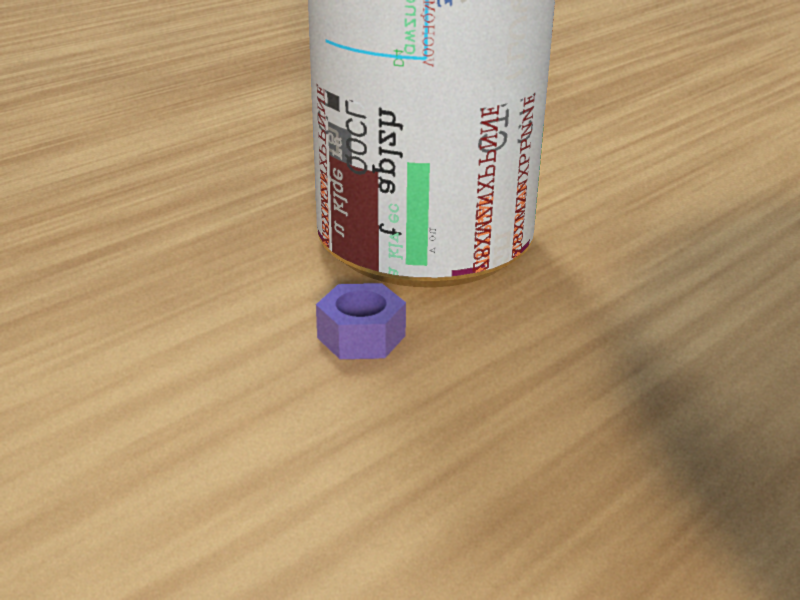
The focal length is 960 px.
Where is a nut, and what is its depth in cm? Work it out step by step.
Pixel: (361, 331)
Endpoints: (316, 322), (405, 320)
Span in the image = sqrt((405 - 316)^2 + (322 - 320)^2) = 89 px
True span ≈ 1.8 cm
Distance = focal length * true span / span in the image = 960 * 1.8 / 89 = 19.4 cm
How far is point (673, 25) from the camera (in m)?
0.41
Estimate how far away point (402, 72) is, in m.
0.19
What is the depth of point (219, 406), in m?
0.18
